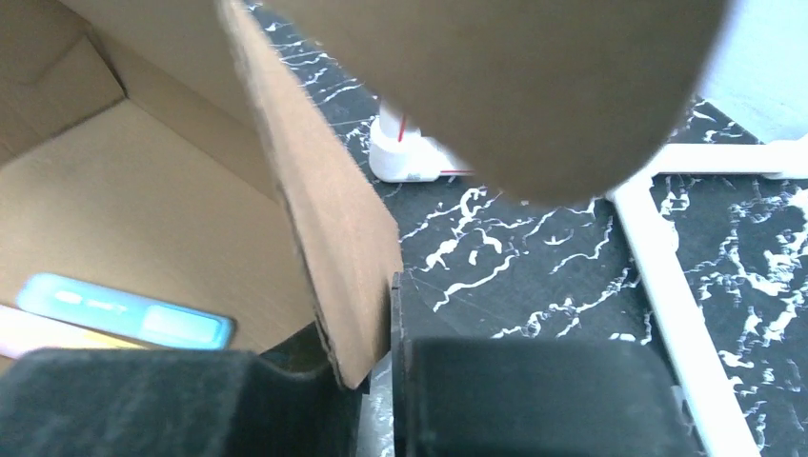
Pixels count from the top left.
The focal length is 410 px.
Seen from the camera, to align the gripper with the pink highlighter near (31, 332), should I move the pink highlighter near (31, 332) left or right?
right
Which way should the gripper drift, right or left, to bump into the brown corrugated cardboard box near (189, 199)?
left
Would a small move of the gripper to the camera's left take it farther from the pink highlighter near (31, 332)?
no
